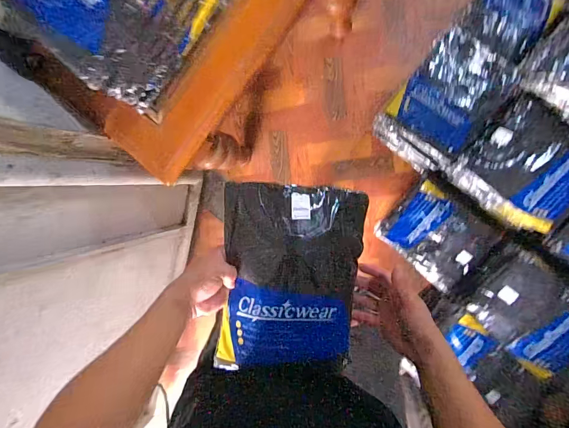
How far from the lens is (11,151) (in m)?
0.55

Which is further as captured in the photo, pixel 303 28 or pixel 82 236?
pixel 303 28

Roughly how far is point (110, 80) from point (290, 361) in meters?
0.52

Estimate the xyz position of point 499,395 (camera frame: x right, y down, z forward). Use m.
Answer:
(0.578, 0.485, 0.964)

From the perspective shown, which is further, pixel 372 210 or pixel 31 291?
pixel 372 210

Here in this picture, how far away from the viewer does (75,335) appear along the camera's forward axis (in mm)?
831

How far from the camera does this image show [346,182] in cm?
127.7

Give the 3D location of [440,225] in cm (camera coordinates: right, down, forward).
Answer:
(46.9, 3.4, 108.2)

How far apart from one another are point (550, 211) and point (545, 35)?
51.6cm

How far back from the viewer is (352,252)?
519 millimetres

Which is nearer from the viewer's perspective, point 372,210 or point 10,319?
point 10,319

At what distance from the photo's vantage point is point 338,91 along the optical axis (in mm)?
1235

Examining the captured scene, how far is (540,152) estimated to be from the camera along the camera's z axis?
91.3 centimetres

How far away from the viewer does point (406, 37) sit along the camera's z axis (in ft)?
3.95

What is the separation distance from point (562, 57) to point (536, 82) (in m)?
0.07

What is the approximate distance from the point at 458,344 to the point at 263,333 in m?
0.71

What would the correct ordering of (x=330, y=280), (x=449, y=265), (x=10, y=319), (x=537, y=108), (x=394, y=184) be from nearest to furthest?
(x=330, y=280) → (x=10, y=319) → (x=537, y=108) → (x=449, y=265) → (x=394, y=184)

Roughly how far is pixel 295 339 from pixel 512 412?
2.780 feet

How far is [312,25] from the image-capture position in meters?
1.18

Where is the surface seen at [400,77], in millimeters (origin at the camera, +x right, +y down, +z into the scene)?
(405, -477, 1256)

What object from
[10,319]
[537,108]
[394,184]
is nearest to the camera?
[10,319]

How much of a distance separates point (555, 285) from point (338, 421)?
0.79m

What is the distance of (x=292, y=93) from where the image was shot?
1.26 meters
